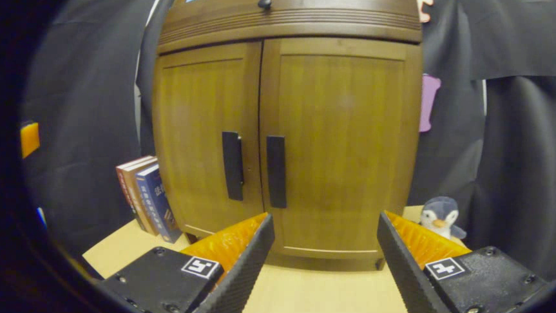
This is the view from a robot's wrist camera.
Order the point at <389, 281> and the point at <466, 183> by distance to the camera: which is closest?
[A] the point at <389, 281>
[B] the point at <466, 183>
A
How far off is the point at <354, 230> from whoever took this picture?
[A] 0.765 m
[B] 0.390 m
B
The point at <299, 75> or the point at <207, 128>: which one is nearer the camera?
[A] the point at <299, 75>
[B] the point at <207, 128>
A
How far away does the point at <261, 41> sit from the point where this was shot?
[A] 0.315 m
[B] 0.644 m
A
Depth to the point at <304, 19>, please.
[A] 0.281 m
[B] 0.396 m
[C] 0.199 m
A
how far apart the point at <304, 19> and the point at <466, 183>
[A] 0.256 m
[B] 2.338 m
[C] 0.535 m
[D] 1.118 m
D
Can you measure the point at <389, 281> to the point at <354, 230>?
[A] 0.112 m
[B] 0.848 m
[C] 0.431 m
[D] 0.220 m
D
